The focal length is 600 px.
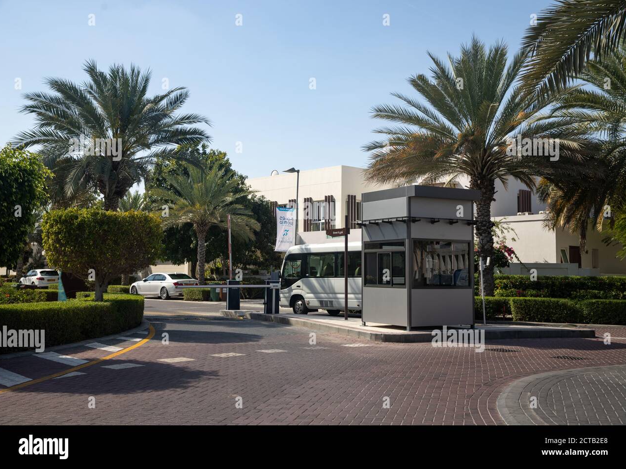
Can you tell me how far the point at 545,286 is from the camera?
21949 mm

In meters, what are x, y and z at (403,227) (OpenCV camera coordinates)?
(2.31, -0.17, 15.30)

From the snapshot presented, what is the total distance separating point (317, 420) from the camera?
21.1 feet

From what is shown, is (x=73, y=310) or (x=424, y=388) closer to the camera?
(x=424, y=388)

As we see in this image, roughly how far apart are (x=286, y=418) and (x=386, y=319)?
9567 mm

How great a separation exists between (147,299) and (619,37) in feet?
98.1

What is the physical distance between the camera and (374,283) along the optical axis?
53.6 feet

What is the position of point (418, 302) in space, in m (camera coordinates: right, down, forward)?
(2.65, 1.73, 15.09)

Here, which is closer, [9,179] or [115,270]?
[9,179]

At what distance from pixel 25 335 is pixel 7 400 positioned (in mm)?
4852

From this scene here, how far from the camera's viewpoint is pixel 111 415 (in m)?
6.55

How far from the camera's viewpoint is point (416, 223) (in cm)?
1523

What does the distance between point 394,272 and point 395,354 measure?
12.9 ft

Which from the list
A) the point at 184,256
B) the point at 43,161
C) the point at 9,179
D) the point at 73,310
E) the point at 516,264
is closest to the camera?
the point at 9,179

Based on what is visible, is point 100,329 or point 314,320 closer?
point 100,329

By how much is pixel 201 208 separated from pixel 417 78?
664 inches

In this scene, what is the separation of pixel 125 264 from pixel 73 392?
10.2 meters

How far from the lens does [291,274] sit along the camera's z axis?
23625 mm

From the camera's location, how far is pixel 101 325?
576 inches

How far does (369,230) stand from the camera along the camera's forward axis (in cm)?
1644

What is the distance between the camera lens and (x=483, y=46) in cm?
1976

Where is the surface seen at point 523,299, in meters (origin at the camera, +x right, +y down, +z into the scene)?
(6.96, 2.17, 19.78)

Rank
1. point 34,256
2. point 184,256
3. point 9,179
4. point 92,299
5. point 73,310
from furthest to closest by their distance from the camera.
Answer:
point 34,256
point 184,256
point 92,299
point 73,310
point 9,179
